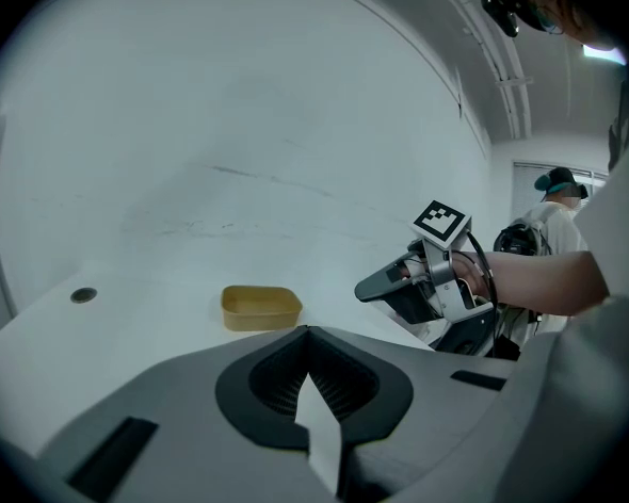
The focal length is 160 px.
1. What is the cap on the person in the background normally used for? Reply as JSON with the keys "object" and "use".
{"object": "cap", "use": "worn on the head to shade the face or cover the hair"}
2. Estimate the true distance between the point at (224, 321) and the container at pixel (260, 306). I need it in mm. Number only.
109
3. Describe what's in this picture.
A wide-angle view from a gripper shows a yellowish open container on a white table, with a person's arm holding another gripper device on the right and someone else in the background.
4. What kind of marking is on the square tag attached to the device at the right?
It has a black-and-white blocky pattern, like a fiducial marker.
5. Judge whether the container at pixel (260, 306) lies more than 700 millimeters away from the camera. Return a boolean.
False
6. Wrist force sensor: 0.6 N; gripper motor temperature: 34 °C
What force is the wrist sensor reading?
0.6 N
